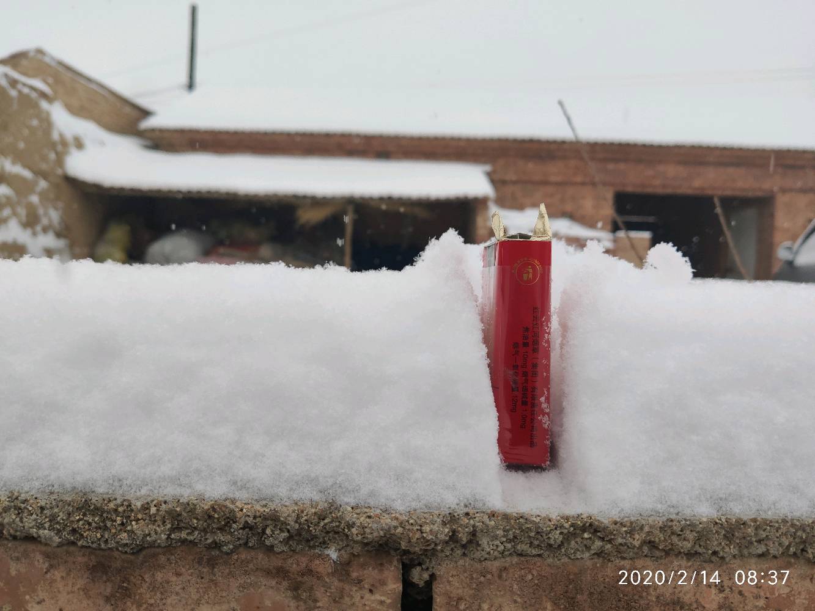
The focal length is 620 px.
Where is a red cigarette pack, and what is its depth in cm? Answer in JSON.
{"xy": [520, 339], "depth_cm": 23.1}
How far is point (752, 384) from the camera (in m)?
0.228
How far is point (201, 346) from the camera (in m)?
0.231
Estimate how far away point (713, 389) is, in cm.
22.8
